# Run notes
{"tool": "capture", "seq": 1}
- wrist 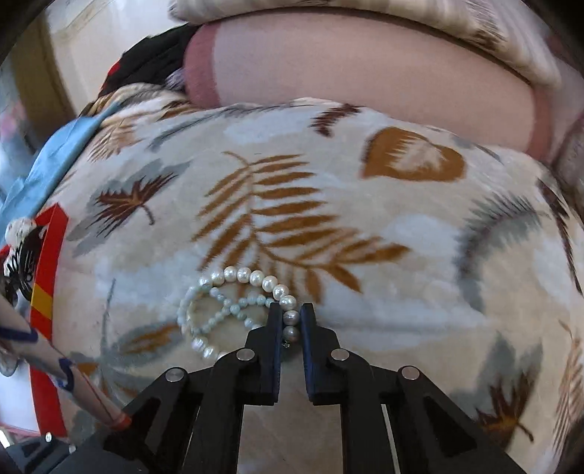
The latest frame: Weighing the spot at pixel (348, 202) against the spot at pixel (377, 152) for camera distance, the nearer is the spot at pixel (348, 202).
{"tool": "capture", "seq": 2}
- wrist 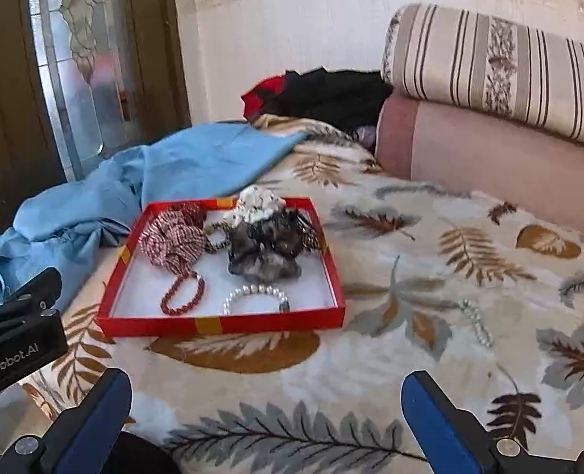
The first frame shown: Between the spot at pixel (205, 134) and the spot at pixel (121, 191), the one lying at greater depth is the spot at pixel (205, 134).
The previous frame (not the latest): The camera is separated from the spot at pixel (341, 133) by 243 mm.
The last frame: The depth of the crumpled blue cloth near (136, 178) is 638 mm.
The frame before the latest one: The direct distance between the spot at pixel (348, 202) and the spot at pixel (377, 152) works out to 83 mm.
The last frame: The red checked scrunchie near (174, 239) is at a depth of 428 mm.
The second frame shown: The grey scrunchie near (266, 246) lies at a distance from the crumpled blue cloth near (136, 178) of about 378 mm.
